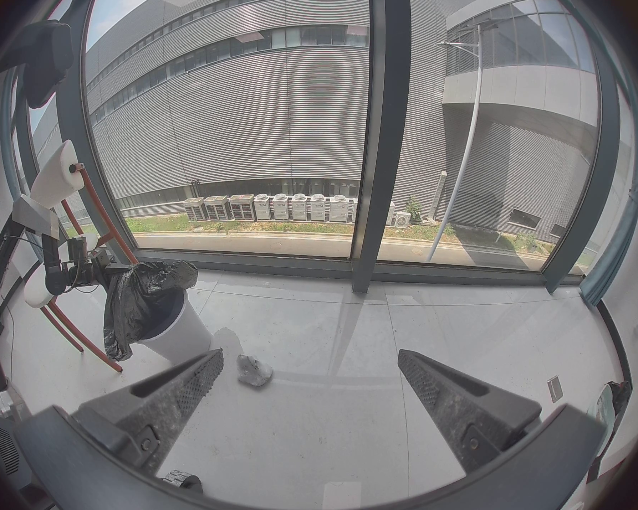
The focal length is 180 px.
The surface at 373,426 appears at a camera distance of 15 inches.
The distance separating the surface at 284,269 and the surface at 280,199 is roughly 12 inches.
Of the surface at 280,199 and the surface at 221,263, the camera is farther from the surface at 221,263.
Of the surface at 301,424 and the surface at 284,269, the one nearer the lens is the surface at 301,424.
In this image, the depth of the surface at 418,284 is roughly 31 inches.
